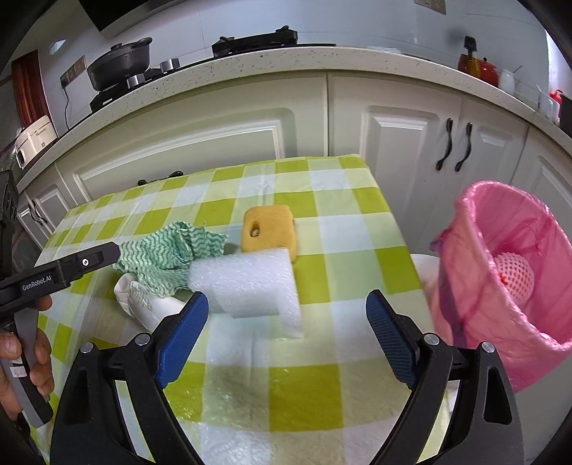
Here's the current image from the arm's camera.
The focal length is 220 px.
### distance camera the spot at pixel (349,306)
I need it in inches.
The camera is 7.4 in from the spot at pixel (349,306).

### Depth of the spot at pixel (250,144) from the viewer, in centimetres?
It's about 38.2 cm away.

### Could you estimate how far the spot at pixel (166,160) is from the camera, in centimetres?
39.3 cm, roughly.

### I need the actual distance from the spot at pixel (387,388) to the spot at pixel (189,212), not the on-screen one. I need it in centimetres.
Around 32.8 cm.

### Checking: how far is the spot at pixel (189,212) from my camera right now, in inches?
That's 12.1 in.

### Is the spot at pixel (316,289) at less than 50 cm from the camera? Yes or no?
Yes

